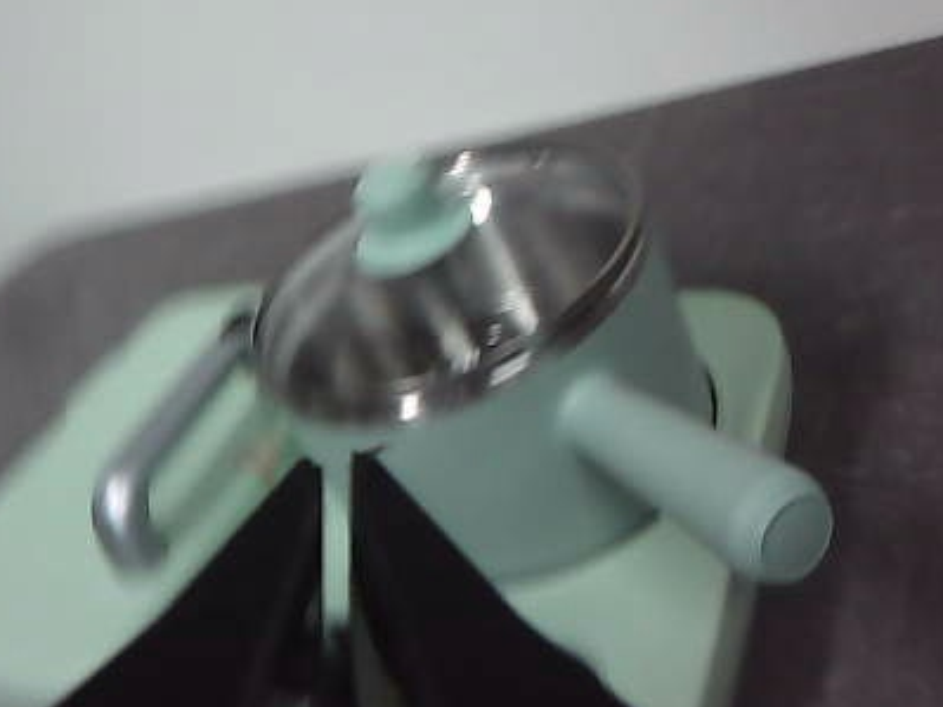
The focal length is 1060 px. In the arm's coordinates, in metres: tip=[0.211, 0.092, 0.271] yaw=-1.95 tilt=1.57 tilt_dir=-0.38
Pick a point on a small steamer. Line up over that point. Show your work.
Small steamer: at (502, 381)
Where the gripper would land: below the picture
Offset right in the picture: about 0.007 m
Offset up in the picture: about 0.188 m
Picture right, in the arm's axes = (cos(yaw), sin(yaw)) = (cos(-1.95), sin(-1.95)) = (-0.370, -0.929)
Picture up, in the arm's axes = (-sin(yaw), cos(yaw)) = (0.929, -0.370)
Move = offset right * picture right + offset up * picture up = 0.007 * (-0.370, -0.929) + 0.188 * (0.929, -0.370) = (0.172, -0.076) m
Goal = tip + move = (0.211, 0.092) + (0.172, -0.076) = (0.383, 0.016) m
Distance to move = sqrt(0.172^2 + (-0.076)^2) = 0.188 m
Lined up before the move (within 0.02 m)? 0.188 >= 0.02, so no
